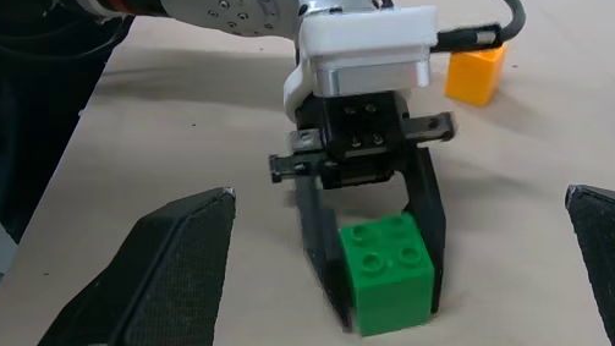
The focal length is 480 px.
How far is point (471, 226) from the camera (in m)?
0.246
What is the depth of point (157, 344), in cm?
6.4
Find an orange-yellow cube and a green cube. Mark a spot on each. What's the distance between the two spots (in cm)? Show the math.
Orange-yellow cube: pixel (475, 71), depth ≈ 31.7 cm
Green cube: pixel (388, 259), depth ≈ 18.7 cm
Offset across the image ≈ 11.5 cm
Depth offset = 31.7 − 18.7 = 13.0 cm
Straight-line distance = √(offset across the image² + depth offset²) = √(11.5² + 13.0²) = 17.4 cm
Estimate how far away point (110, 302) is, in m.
0.061
